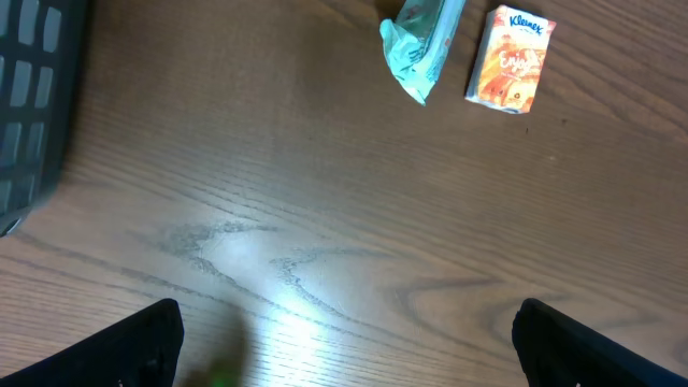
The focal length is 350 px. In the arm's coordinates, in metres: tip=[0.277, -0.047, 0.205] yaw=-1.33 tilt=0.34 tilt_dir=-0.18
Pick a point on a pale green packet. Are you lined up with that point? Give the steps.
Pale green packet: at (419, 36)
Spot straight below the gripper: (310, 196)
Offset right in the picture ≈ 0.081 m
Offset up in the picture ≈ 0.129 m
Picture right, in the arm's axes = (cos(yaw), sin(yaw)) = (cos(-1.33), sin(-1.33)) = (0.238, -0.971)
Picture up, in the arm's axes = (-sin(yaw), cos(yaw)) = (0.971, 0.238)
Move = offset right · picture right + offset up · picture up = 0.081 · (0.238, -0.971) + 0.129 · (0.971, 0.238) = (0.145, -0.048) m
Goal = tip + move = (0.277, -0.047) + (0.145, -0.048) = (0.422, -0.095) m
Length of the move = √(0.145² + (-0.048)²) = 0.153 m
Lined up (within 0.02 m)? 0.153 ≥ 0.02, so no
